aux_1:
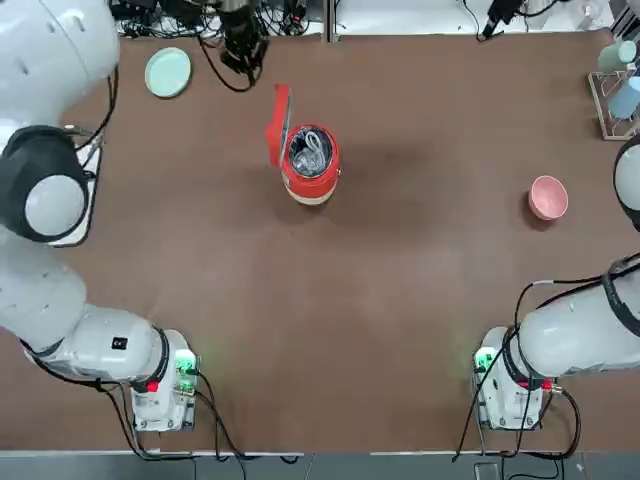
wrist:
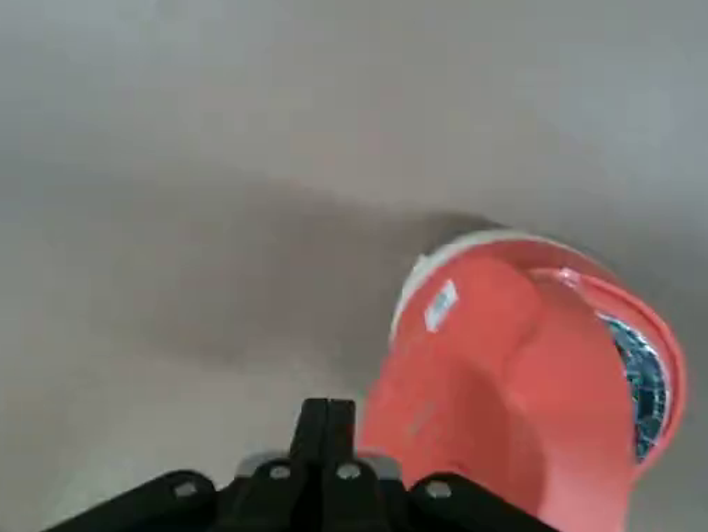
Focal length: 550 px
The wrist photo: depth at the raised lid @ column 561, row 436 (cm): 17.2
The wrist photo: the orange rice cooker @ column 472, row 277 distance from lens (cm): 26.7
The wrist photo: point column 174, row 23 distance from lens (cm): 42.8
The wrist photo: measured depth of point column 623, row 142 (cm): 44.2
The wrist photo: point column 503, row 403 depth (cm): 18.0
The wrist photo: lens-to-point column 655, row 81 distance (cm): 42.6
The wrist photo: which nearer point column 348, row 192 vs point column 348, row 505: point column 348, row 505
